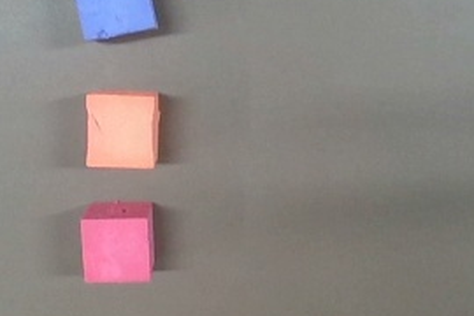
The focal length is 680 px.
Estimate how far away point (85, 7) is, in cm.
57.1
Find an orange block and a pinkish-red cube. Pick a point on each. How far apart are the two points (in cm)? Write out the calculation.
Orange block: at (120, 129), depth ≈ 59.5 cm
Pinkish-red cube: at (116, 244), depth ≈ 60.8 cm
Difference across the image ≈ 10.3 cm
Depth difference = 60.8 − 59.5 = 1.3 cm
Straight-line distance = √(difference across the image² + depth difference²) = √(10.3² + 1.3²) = 10.4 cm
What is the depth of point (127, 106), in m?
0.591
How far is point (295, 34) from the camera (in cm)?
63.3
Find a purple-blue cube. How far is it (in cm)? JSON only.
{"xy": [113, 0], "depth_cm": 57.2}
